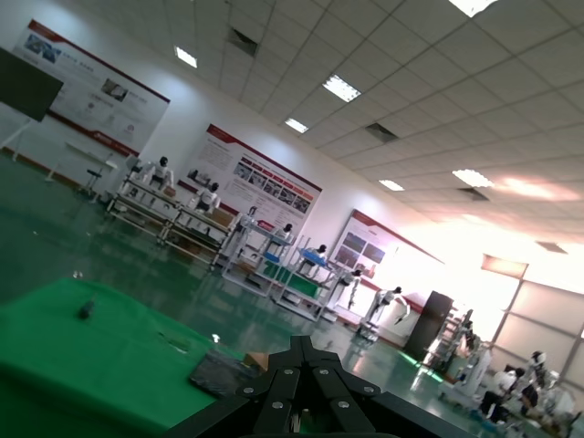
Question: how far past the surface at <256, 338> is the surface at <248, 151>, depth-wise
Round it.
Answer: 3.6 m.

